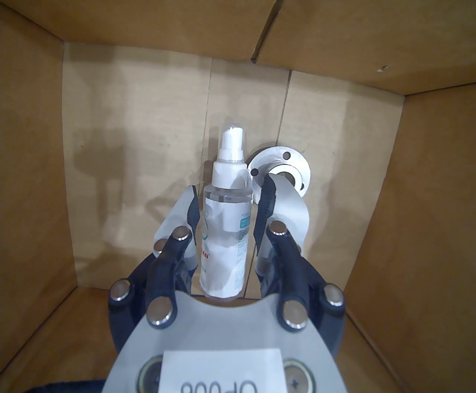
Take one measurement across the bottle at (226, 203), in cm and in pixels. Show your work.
Actual size ≈ 12.1 cm
Edges: (223, 299), (230, 127)
Size in the image = √((230 − 223)² + (299 − 127)²) = 172 px
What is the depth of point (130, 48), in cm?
12.8
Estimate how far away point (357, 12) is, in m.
0.07
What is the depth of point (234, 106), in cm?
14.2
